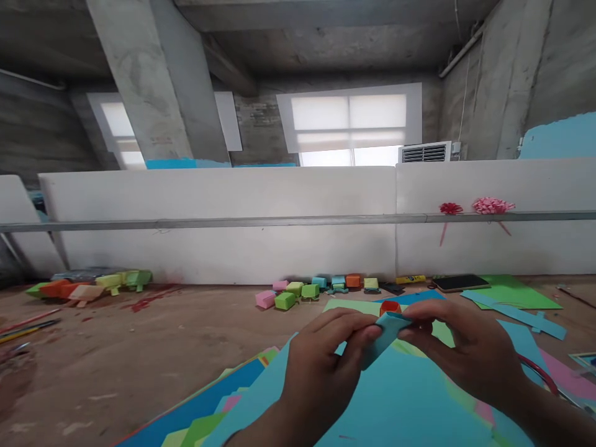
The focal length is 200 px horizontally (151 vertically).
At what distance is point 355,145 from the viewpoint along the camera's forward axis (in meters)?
3.415

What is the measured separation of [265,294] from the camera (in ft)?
1.954

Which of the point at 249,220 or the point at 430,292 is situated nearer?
the point at 430,292

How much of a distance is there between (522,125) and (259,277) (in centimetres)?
241.2

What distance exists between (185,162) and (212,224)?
176.2 cm

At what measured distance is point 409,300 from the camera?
1.598 ft

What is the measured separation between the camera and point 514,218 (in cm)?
43.3

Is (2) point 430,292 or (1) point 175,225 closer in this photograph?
(2) point 430,292

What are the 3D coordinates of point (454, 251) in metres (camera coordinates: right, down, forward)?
(0.511, 0.126, 0.538)

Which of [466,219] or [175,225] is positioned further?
[175,225]

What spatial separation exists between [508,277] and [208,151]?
2.596 m

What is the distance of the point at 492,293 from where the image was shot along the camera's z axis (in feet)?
1.424

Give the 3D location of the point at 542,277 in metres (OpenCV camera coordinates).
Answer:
(0.817, 0.245, 0.467)

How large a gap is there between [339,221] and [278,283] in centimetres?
31.4

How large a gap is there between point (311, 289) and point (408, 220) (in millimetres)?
390

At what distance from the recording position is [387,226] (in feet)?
1.830

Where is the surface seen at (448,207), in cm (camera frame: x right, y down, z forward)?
(45.4, -6.5, 50.0)

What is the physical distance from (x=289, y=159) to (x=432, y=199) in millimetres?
3521

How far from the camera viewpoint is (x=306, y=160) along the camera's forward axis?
3.427m

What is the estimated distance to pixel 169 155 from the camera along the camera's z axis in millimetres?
2316

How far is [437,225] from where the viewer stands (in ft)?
1.785
